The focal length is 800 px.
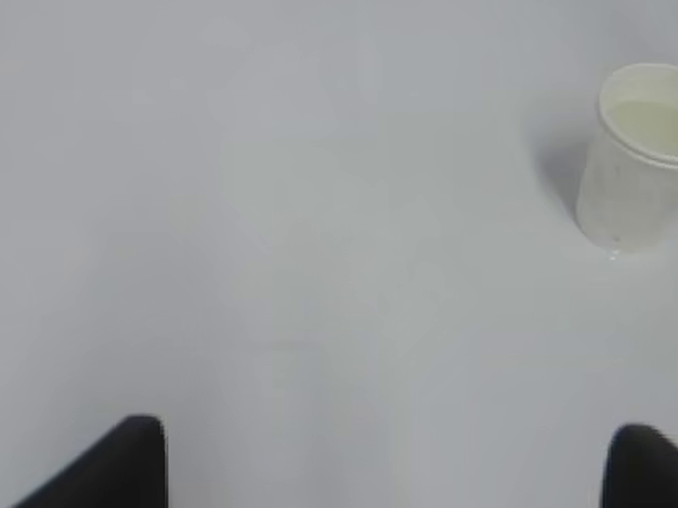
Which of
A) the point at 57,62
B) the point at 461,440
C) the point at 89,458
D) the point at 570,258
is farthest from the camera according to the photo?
the point at 57,62

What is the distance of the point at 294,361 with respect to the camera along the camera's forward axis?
40.1 cm

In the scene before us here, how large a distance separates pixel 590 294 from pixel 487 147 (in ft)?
0.402

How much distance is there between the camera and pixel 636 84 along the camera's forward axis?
407 mm

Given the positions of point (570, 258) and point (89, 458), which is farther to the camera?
point (570, 258)

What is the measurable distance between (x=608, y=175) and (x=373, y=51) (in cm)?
21.7

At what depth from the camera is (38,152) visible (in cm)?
49.6

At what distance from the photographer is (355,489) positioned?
1.179ft

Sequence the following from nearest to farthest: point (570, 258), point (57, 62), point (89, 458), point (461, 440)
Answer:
1. point (89, 458)
2. point (461, 440)
3. point (570, 258)
4. point (57, 62)

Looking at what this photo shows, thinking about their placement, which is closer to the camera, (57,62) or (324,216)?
(324,216)

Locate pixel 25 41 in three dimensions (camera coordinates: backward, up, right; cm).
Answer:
(-56.5, 14.6, -21.4)

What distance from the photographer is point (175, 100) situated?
1.727ft

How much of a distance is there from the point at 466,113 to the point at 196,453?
0.908ft

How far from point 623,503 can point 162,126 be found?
0.443 meters

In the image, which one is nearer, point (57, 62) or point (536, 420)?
point (536, 420)

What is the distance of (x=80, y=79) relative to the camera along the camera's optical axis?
53.9cm

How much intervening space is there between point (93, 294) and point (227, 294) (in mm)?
69

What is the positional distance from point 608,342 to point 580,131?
16.1 cm

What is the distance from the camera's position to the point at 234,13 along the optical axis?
0.588 metres

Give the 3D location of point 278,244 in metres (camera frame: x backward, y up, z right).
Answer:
(-0.450, 0.005, -0.034)

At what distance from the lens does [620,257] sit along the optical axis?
44.2cm

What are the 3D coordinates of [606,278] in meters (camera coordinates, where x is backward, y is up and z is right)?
(-0.432, -0.013, 0.146)

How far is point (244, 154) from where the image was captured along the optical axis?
49.5cm
